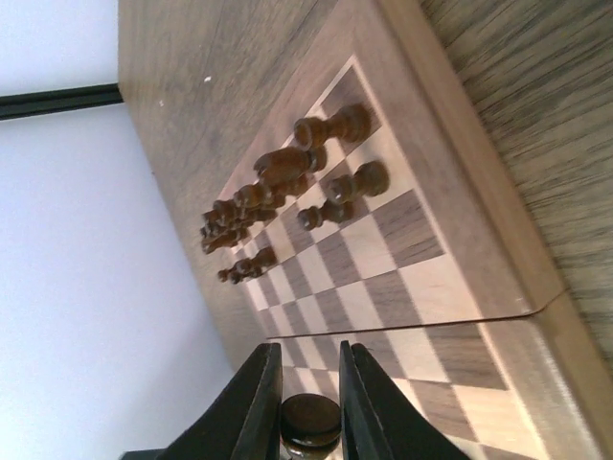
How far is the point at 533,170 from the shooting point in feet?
0.45

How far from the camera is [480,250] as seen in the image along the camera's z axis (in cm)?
13.7

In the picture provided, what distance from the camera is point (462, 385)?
167 mm

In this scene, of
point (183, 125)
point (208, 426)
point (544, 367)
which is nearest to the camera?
point (208, 426)

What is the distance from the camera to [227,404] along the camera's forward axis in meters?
0.06

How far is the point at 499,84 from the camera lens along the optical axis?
13.7 cm

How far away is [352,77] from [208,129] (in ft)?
0.85

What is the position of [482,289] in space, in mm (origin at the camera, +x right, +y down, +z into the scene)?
(68, 23, 142)

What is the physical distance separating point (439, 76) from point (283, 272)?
0.602 ft

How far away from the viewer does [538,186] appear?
0.14 meters

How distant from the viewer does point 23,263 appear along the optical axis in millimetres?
626

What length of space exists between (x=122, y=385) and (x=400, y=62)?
699mm

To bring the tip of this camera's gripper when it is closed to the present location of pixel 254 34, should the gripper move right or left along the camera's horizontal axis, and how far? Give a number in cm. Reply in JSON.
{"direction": "left", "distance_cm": 3.7}

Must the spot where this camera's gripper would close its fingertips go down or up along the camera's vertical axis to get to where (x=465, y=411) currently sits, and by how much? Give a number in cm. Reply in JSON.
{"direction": "down", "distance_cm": 4.9}

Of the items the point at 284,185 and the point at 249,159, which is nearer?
the point at 284,185

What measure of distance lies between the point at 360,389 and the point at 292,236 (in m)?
0.19

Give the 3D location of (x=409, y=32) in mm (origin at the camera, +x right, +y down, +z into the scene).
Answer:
(40, -76, 143)

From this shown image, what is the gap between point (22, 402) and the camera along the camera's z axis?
58.2cm

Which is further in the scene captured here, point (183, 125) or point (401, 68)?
point (183, 125)

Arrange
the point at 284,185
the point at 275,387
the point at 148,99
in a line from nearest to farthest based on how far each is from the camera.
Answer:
the point at 275,387, the point at 284,185, the point at 148,99

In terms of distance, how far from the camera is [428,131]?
0.457ft

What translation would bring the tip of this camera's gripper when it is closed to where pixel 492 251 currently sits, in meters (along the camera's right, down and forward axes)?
(0.066, -0.027, 0.037)

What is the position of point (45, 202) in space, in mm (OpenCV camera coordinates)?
(-464, -49, 662)

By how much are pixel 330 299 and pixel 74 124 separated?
2.322 ft

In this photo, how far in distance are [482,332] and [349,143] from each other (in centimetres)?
10.0

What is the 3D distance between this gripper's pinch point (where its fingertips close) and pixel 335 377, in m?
0.19

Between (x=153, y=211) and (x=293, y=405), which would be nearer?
(x=293, y=405)
